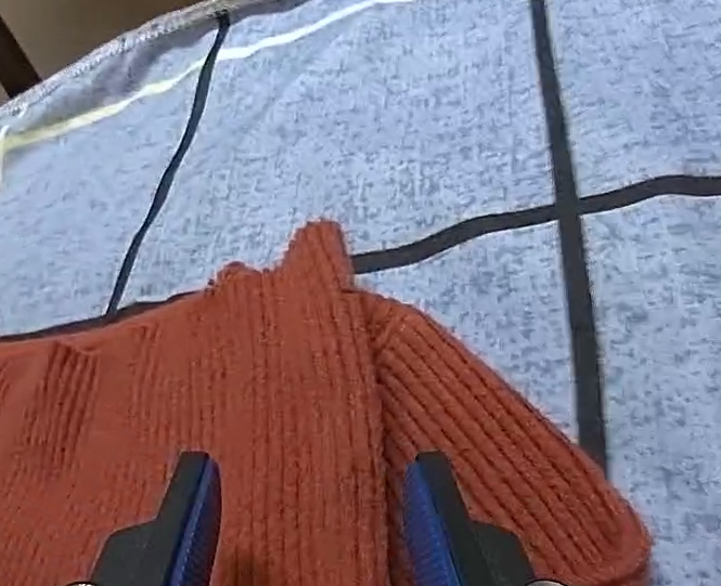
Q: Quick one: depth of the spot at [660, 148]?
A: 17.1 centimetres
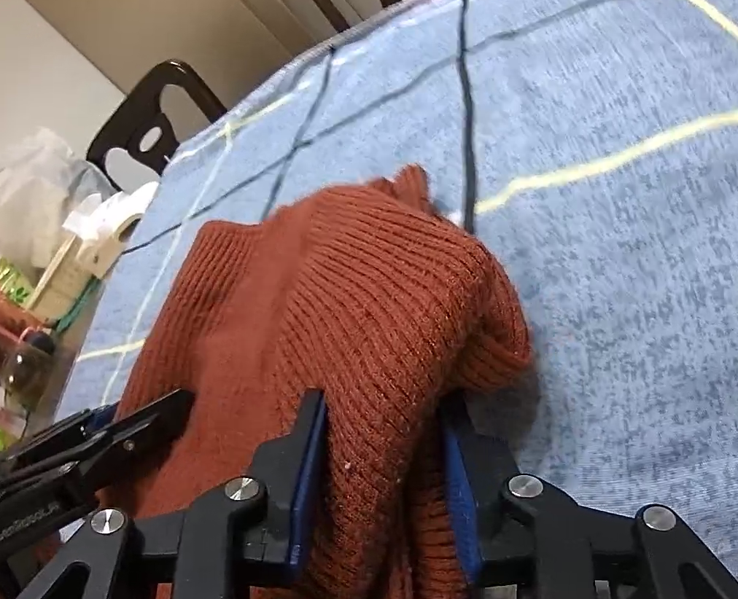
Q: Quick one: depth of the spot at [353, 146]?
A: 29.6 centimetres
